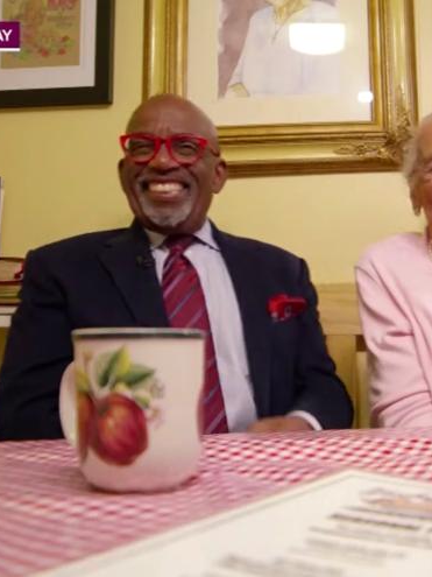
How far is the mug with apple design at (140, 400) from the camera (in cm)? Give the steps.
Endpoints: (129, 328), (129, 492)
True span ≈ 10.9 cm
Span in pixels = 492 − 328 = 164 px
Focal length ≈ 650 px
Depth = focal length × true span ÷ span in pixels = 650 × 10.9 ÷ 164 = 43.2 cm
